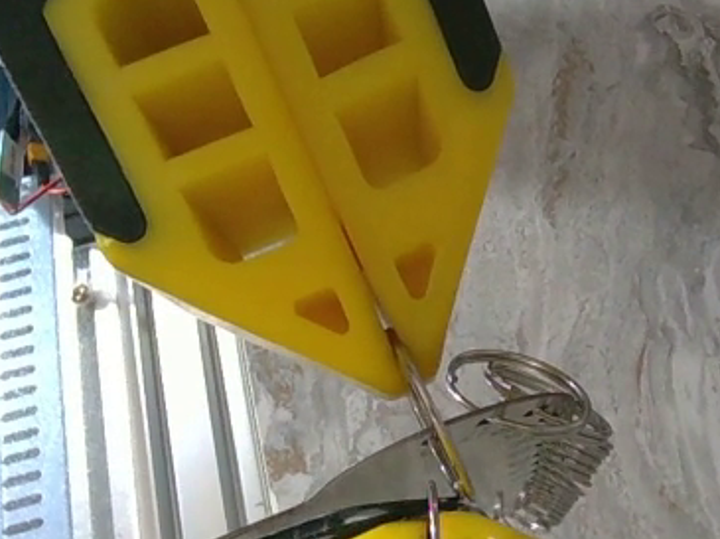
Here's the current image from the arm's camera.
- Which one is closer up, pixel (582, 277) or pixel (178, 251)? Answer in a sentence.
- Pixel (178, 251) is closest.
- What's the spatial distance between pixel (582, 277) and pixel (89, 461)? Tell me briefly.
- Close to 25.1 cm.
- how far apart pixel (328, 105) and pixel (300, 109)
Tell me briefly.
- approx 0.3 cm
- Q: distance between pixel (533, 131) and pixel (360, 85)? Tell me briefly.
- 34.4 cm or so.
- Let me know whether pixel (300, 109) is farther from the camera than 4.3 cm.
- yes
- I'm trying to tell which is farther from the camera, pixel (533, 131) or pixel (360, 85). Answer in a sentence.
- Pixel (533, 131) is farther.
- 11 cm — is pixel (328, 105) closer than that to the camera?
- yes
